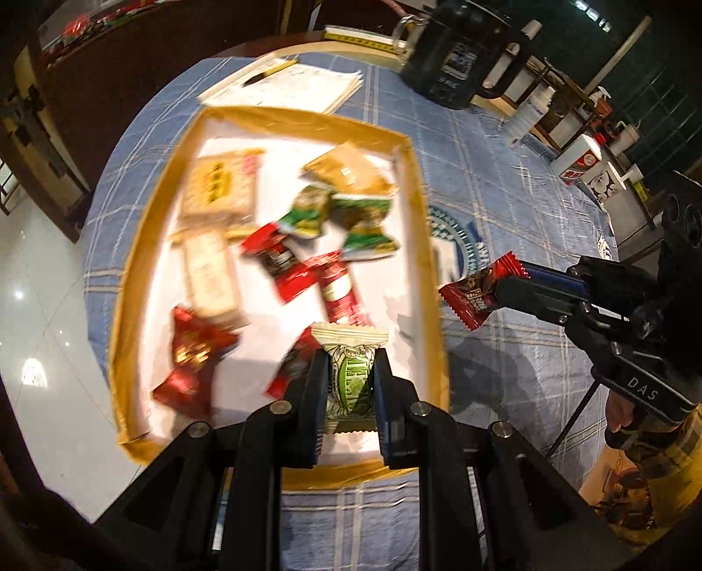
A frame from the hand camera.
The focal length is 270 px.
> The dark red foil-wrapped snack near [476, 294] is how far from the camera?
About 14.7 centimetres.
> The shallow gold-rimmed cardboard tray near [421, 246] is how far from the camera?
About 22.8 centimetres.
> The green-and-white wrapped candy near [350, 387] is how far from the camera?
About 10.7 centimetres.
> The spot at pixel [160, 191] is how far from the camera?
About 17.1 centimetres.
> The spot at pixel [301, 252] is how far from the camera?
About 22.6 centimetres.
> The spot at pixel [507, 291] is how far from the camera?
About 11.7 centimetres.
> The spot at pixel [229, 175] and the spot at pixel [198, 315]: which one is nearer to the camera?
The spot at pixel [198, 315].
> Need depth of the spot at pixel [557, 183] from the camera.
About 46.0 centimetres.
